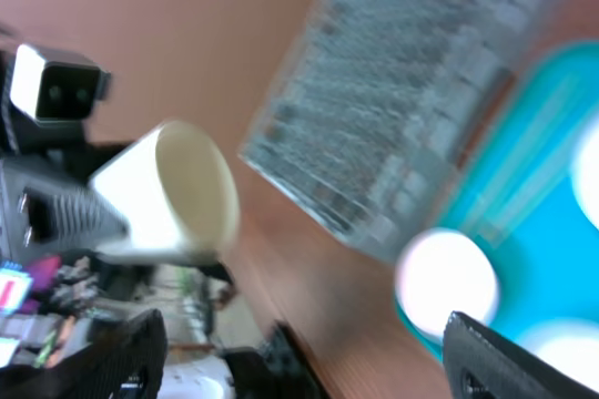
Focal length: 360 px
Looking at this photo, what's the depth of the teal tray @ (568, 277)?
About 36.5 centimeters from the camera.
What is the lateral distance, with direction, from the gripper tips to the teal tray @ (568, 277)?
27.0 centimeters to the right, roughly.
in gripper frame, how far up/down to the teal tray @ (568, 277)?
The gripper should go 15.5 centimeters down.
